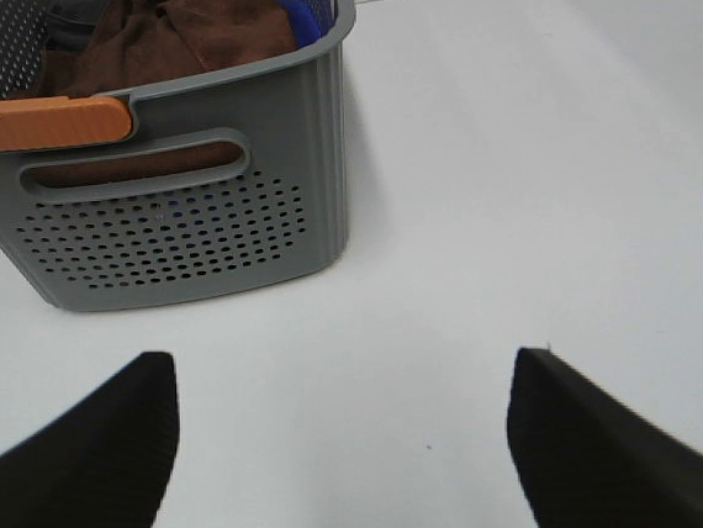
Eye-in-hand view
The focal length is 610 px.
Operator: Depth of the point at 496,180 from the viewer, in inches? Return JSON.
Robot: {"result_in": 19.9}
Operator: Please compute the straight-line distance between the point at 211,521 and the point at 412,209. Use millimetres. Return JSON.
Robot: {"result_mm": 267}
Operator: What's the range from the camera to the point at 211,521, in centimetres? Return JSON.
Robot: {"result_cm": 35.3}
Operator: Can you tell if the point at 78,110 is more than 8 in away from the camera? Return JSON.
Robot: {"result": true}
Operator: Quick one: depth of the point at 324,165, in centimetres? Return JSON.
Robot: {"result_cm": 36.6}
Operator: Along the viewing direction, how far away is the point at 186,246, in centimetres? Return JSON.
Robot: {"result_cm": 38.5}
